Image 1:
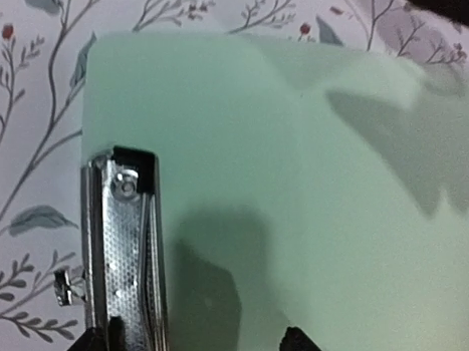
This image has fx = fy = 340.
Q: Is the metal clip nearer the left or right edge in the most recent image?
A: left
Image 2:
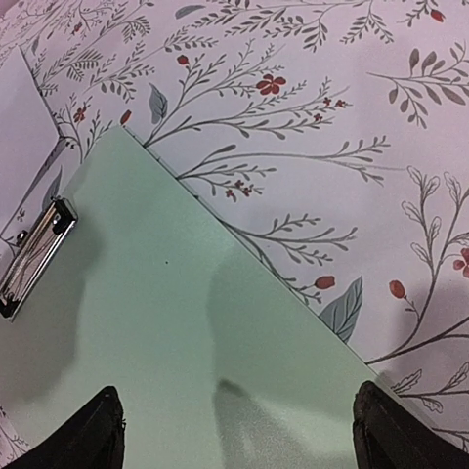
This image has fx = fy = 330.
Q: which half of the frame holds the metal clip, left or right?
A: left
